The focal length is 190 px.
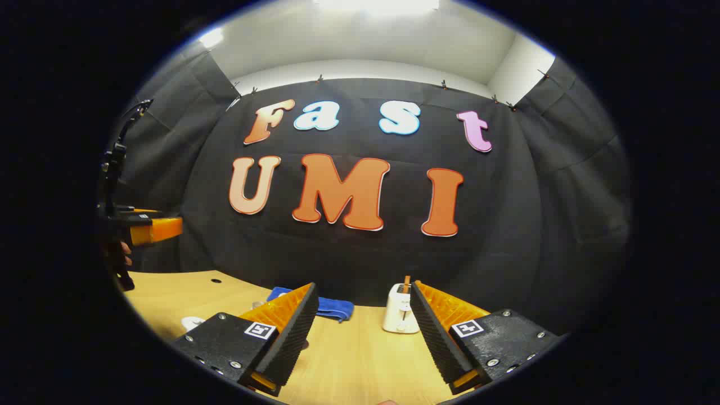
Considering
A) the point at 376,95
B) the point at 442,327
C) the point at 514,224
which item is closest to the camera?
the point at 442,327

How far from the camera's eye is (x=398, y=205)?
602mm

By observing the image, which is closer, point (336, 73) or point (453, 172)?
point (453, 172)

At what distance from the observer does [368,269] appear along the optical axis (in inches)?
23.15

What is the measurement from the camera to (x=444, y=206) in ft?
1.911

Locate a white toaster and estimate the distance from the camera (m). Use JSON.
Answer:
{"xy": [400, 314], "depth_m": 0.394}

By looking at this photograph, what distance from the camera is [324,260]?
0.600 metres

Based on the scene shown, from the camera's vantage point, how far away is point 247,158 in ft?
2.214

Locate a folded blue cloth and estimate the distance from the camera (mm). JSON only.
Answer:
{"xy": [324, 307], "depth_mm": 498}

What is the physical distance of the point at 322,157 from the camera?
0.645 m

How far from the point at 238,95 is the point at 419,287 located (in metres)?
1.548

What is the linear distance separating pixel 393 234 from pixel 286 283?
1.512 ft

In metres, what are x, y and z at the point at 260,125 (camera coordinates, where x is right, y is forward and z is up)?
(-0.510, 0.712, 0.469)

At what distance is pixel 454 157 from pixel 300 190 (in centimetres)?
60.6

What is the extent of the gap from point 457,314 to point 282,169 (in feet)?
2.391

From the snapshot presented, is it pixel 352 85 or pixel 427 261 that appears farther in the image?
pixel 352 85

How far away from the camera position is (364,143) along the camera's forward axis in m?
0.650

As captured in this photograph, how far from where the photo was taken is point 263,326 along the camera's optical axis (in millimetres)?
61

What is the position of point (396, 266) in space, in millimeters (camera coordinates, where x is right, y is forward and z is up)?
(122, 581, -231)
